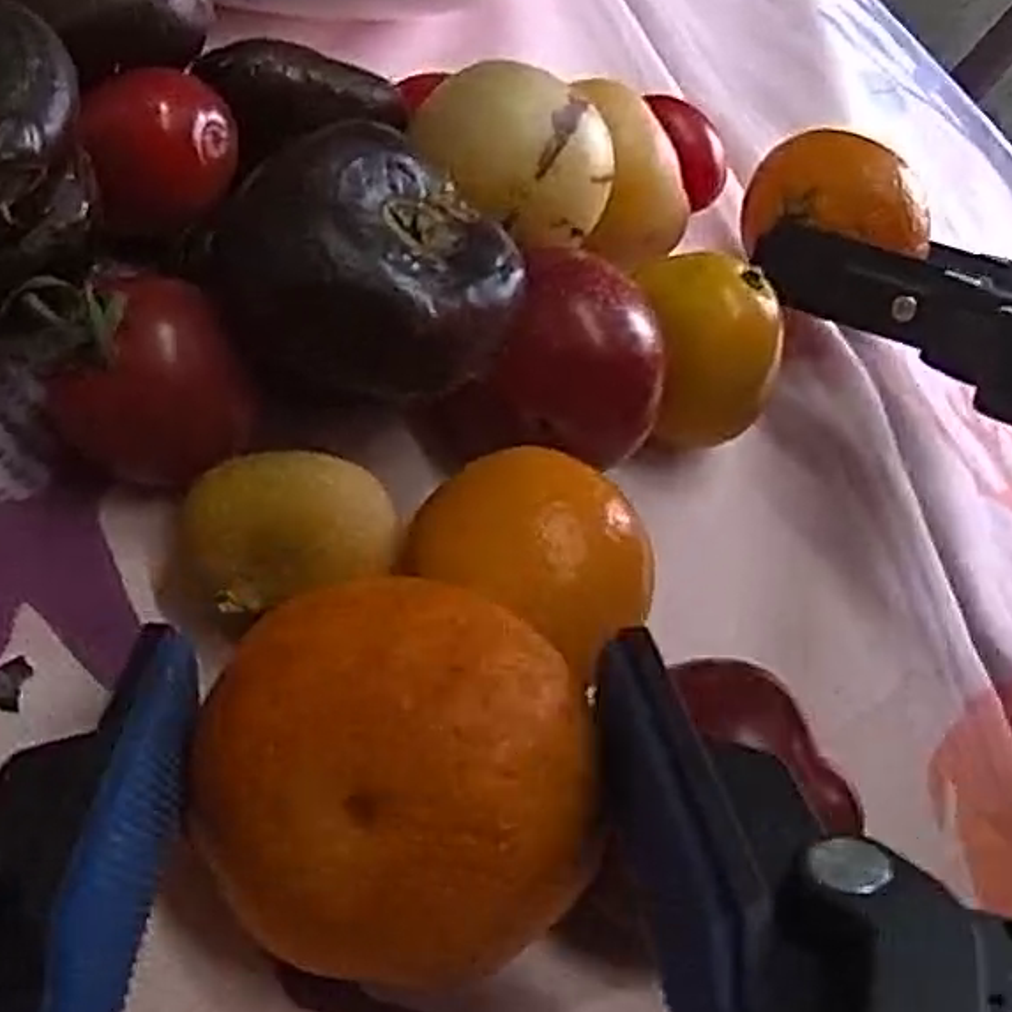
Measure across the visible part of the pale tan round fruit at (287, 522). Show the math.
True size ≈ 2.8 cm
Endpoints: (183, 557), (386, 491)
Size in pixels = √((386 − 183)² + (557 − 491)²) = 213 px
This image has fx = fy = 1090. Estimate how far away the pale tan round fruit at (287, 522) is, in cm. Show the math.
Distance from the camera = focal length × true size ÷ size in pixels = 1090 × 2.8 ÷ 213 = 14.3 cm
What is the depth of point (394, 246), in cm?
14.5
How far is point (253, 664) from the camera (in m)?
0.111
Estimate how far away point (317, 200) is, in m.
0.143
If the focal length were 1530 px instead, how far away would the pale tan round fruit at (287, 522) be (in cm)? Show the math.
Distance from the camera = focal length × true size ÷ size in pixels = 1530 × 2.8 ÷ 213 = 20.1 cm
